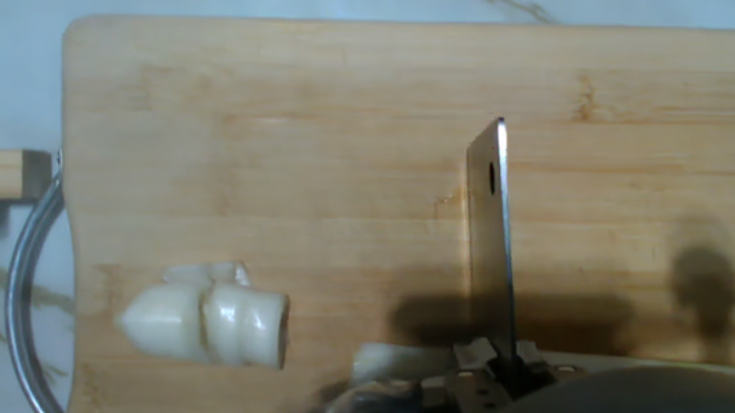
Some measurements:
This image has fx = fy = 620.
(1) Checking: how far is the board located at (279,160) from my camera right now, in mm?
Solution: 248 millimeters
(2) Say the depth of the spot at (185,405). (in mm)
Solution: 249 millimeters
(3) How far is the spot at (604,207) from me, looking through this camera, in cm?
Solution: 24.8 centimeters
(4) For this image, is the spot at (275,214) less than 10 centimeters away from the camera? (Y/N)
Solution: N
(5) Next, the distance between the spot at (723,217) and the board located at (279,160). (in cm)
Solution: 17.9 centimeters
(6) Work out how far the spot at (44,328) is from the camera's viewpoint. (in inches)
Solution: 10.4 inches
